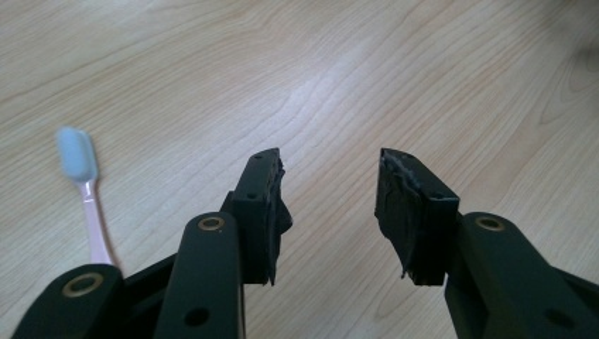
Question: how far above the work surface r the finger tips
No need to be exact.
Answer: The drop is 68 mm.

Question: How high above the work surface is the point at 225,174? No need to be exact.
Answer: It's 0 mm up.

